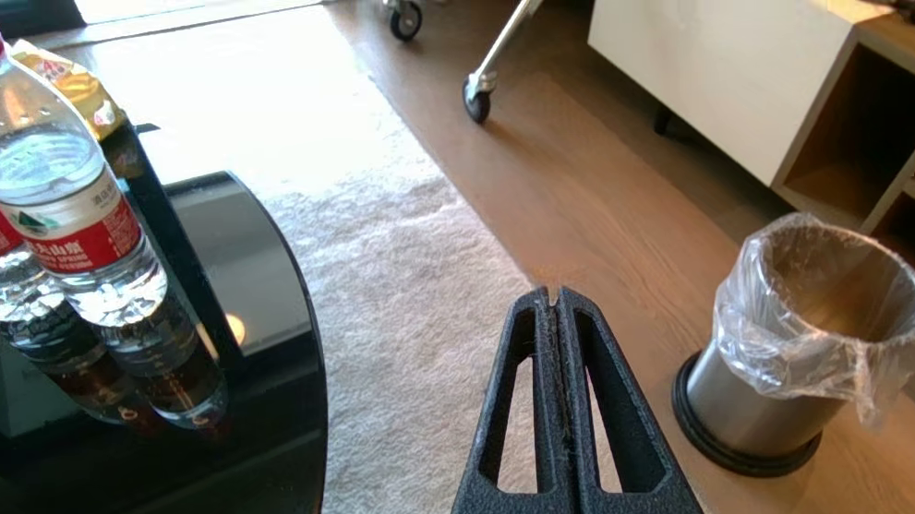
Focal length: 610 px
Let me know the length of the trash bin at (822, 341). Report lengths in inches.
14.4in
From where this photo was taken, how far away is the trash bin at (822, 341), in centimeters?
64.7cm
